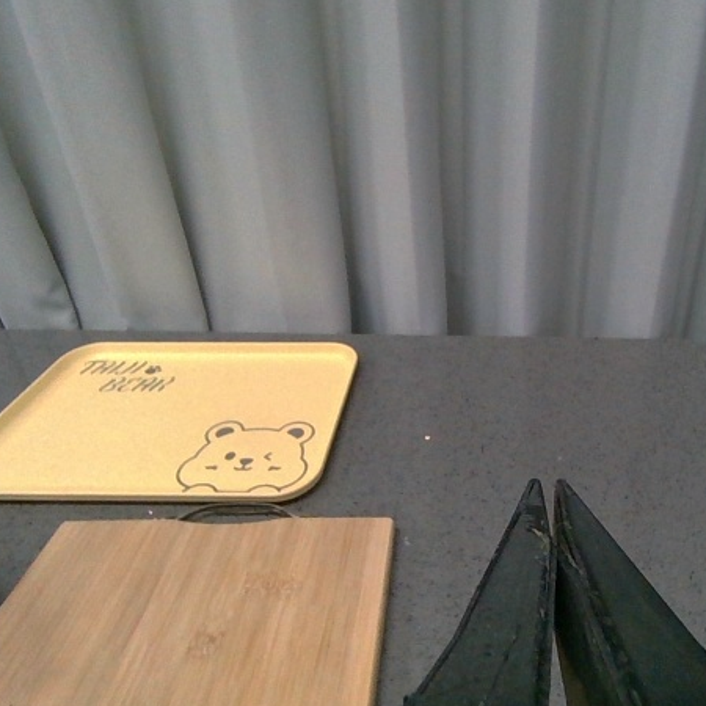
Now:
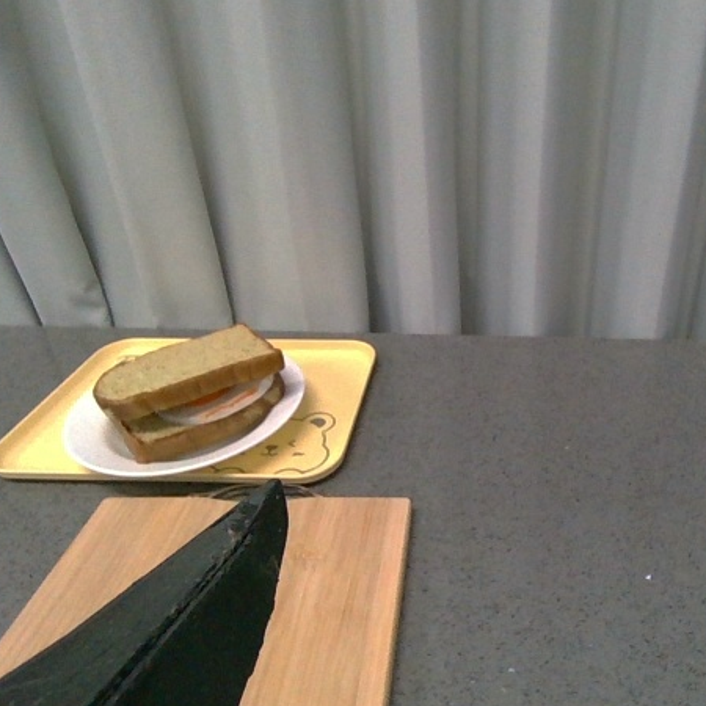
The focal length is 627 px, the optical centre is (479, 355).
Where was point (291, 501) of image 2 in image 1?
[264, 522]
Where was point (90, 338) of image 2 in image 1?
[55, 341]
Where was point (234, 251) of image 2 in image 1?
[207, 250]
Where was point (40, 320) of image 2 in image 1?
[1, 323]
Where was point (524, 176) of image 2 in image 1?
[513, 169]
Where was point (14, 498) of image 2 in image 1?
out of view
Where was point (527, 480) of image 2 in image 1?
[518, 495]
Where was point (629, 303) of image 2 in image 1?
[624, 301]
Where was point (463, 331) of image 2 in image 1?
[450, 331]
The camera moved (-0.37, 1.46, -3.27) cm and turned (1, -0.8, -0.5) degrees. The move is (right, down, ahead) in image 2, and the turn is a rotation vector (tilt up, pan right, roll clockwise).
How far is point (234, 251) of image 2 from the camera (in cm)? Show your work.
Same point in image 1: (207, 250)
Lens distortion: small
Corrected for the turn = (207, 250) rotated by (-1, 0.8, 0.5) degrees = (219, 259)
Disparity in x = 219 - 234 = -15 px
Pixels from centre = 219 - 479 = -260 px
Depth = (focal length * move right - pixels from centre * move ahead) / disparity = (627 * (-0.37) - (-260) * (-3.27)) / (-15) = (-231.99 - 850.2) / (-15) = -1082.19 / (-15) = 72.1 cm
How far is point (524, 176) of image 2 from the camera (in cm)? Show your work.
Same point in image 1: (513, 169)
Lens distortion: small
Corrected for the turn = (513, 169) rotated by (-1, 0.8, 0.5) degrees = (523, 181)
Disparity in y = 181 - 176 = 5 px, too small to triangulate
Depth: about 66.5 cm
